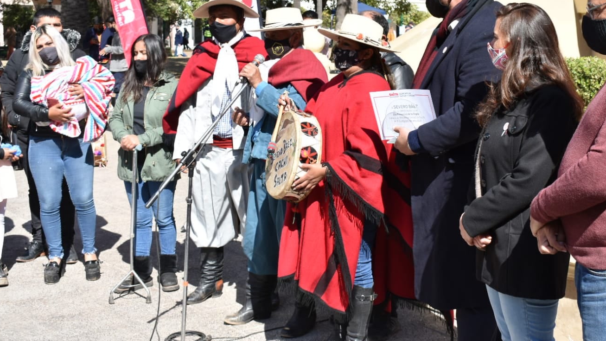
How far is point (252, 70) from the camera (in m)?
4.789
